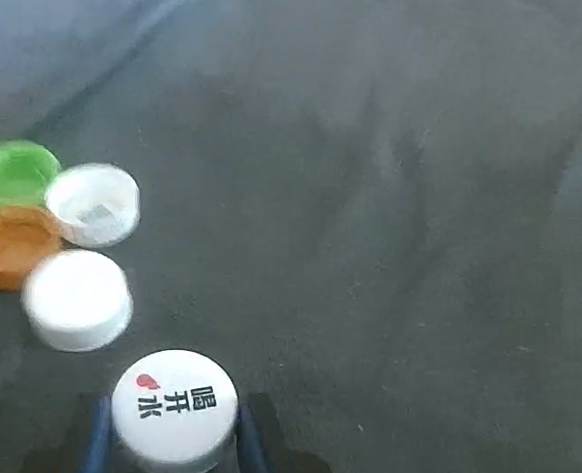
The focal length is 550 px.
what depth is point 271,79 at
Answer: 23.5 cm
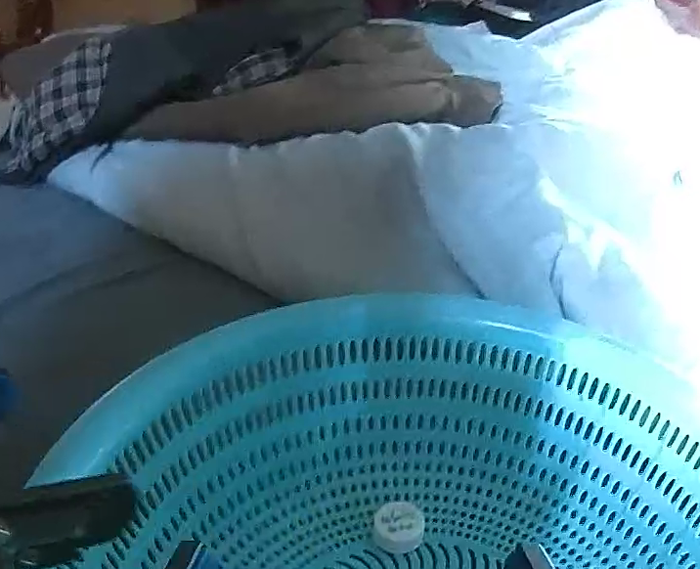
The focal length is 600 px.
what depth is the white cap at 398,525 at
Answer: 31.9 cm
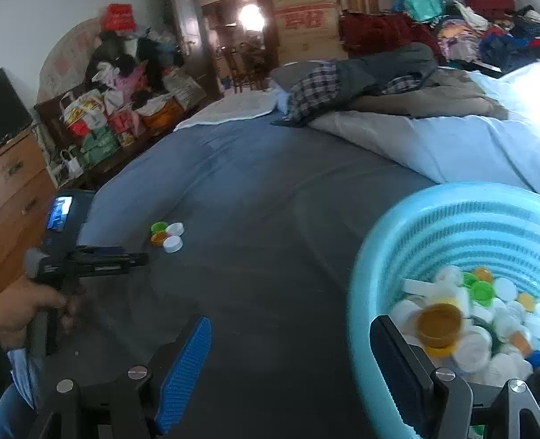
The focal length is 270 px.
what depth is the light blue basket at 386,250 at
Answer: 21.5 cm
